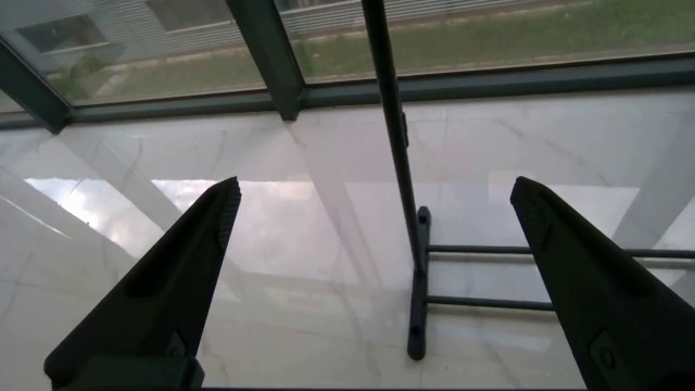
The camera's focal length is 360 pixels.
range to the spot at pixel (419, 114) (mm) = 1118
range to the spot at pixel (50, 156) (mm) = 1441
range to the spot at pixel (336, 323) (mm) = 758
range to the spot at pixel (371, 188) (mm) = 972
